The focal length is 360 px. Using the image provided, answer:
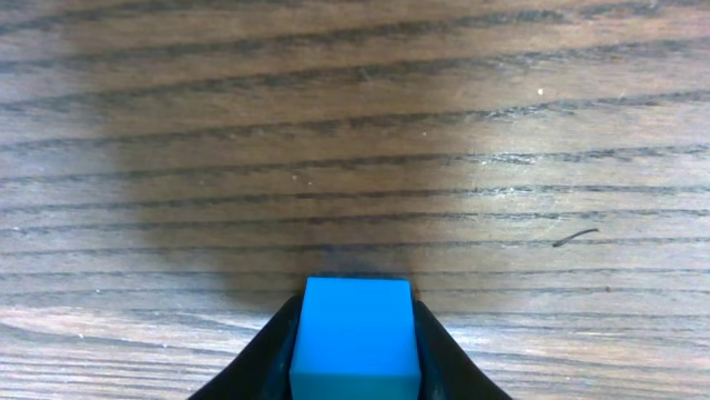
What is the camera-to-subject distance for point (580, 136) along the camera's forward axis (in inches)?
2.82

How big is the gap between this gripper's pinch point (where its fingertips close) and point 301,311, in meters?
0.022

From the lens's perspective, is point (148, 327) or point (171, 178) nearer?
point (171, 178)

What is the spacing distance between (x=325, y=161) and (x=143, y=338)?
8.1 centimetres

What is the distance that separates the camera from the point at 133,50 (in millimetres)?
67

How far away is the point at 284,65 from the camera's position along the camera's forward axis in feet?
0.222

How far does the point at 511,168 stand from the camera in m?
0.076

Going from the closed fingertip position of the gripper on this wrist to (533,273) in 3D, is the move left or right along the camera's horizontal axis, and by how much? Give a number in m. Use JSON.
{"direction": "right", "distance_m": 0.045}

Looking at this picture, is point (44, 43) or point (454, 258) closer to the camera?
point (44, 43)

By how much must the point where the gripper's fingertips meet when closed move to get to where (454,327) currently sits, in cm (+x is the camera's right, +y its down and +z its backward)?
(2.8, 0.4, -0.2)

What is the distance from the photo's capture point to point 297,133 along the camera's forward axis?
75 mm

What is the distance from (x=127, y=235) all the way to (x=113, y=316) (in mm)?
31

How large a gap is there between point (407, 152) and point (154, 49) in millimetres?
52

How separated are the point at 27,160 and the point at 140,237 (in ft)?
0.091

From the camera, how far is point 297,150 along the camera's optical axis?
3.01 inches

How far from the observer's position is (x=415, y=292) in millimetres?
95

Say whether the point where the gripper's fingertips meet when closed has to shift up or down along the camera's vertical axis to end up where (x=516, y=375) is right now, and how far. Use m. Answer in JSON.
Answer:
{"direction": "down", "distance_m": 0.022}

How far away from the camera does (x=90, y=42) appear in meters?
0.067

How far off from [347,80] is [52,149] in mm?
66

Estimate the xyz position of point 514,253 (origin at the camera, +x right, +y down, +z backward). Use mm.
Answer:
(39, 12, -88)

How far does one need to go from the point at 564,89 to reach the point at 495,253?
0.040 m

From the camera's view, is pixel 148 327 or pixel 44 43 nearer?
pixel 44 43

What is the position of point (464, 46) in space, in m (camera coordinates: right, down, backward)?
(0.020, -0.028, -0.065)

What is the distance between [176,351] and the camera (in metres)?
0.111

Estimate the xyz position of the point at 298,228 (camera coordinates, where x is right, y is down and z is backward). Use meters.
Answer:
(-0.013, 0.006, -0.085)
